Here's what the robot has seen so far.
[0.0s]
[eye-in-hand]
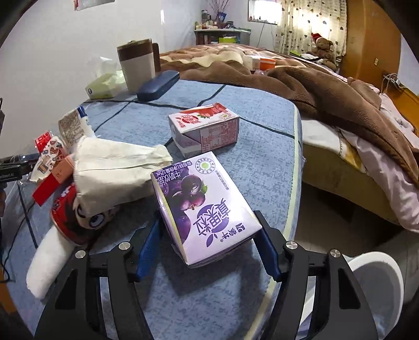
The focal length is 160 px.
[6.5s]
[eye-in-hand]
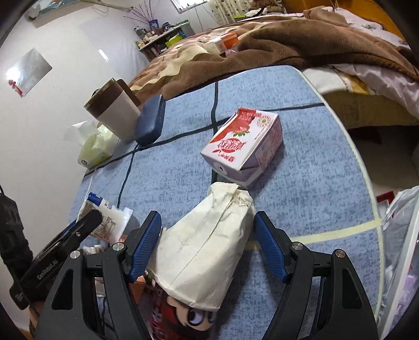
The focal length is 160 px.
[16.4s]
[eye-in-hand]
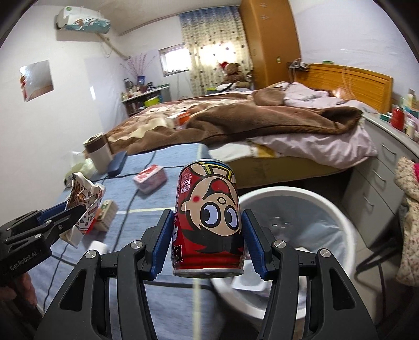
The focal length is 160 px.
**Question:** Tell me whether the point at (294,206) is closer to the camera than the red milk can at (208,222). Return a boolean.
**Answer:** False

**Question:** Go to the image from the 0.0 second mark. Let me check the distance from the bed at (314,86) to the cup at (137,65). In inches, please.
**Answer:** 21.0 inches

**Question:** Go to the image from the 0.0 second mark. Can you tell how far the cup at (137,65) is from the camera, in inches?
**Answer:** 11.0 inches

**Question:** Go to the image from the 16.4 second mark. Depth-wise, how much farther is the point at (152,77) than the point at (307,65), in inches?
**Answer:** 44.8 inches

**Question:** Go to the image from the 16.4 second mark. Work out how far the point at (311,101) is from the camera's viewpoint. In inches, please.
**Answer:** 36.9 inches

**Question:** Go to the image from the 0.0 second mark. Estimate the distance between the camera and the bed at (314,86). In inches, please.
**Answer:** 15.4 inches

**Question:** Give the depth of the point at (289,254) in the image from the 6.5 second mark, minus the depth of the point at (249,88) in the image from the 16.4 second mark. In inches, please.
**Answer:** -85.7 inches

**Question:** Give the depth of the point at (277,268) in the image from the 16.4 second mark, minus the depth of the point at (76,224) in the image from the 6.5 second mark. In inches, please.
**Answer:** -2.2 inches

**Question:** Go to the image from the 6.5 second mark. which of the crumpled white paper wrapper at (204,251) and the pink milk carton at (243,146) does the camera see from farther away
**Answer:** The pink milk carton

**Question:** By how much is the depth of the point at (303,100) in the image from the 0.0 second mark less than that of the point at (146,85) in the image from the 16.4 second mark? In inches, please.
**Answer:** 72.9 inches

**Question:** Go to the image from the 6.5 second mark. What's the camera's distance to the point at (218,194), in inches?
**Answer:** 4.2 inches

